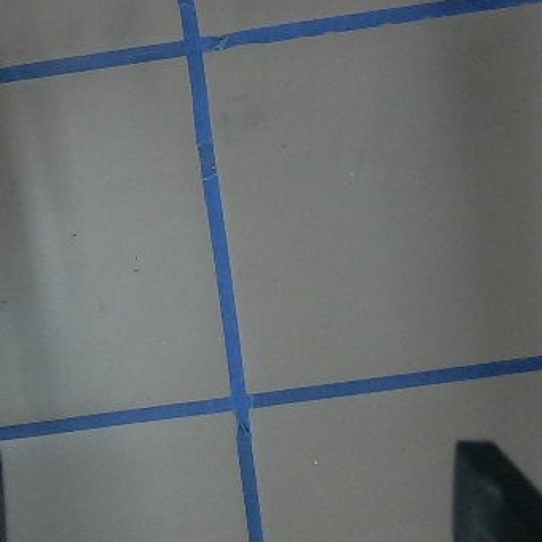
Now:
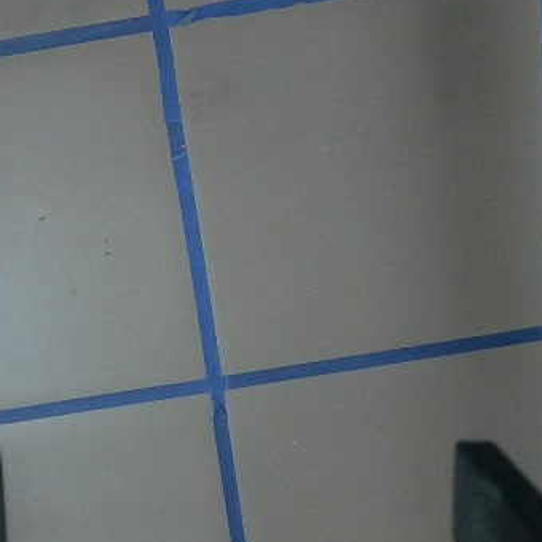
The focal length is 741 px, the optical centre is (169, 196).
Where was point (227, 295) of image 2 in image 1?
[253, 315]
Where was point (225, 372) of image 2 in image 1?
[250, 390]
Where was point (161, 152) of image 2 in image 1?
[192, 173]
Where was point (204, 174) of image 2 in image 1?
[234, 195]
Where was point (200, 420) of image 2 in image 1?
[223, 438]
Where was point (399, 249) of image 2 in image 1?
[423, 273]
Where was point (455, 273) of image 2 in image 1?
[478, 298]
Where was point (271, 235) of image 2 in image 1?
[298, 256]
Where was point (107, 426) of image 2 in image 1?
[132, 441]
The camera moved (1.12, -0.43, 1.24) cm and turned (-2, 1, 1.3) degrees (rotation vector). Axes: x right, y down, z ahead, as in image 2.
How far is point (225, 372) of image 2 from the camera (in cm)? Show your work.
Match in image 1: (250, 390)
Lens distortion: small
With the camera's turn undone = (250, 390) rotated by (2, -1, -1.3) degrees = (240, 361)
Disparity in x = 240 − 225 = 15 px
Pixels from centre = 240 − 169 = 71 px
Depth = (focal length × move right − pixels from centre × move ahead) ÷ disparity = (741 × 1.12 − 71 × 1.24) ÷ 15 = (829.92 − 88.04) ÷ 15 = 741.88 ÷ 15 = 49.5 cm
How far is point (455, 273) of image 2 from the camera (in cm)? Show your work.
Match in image 1: (478, 298)
Lens distortion: small
With the camera's turn undone = (478, 298) rotated by (2, -1, -1.3) degrees = (464, 264)
Disparity in x = 464 − 455 = 9 px, too small to triangulate
Depth by eye ≈ 47.9 cm
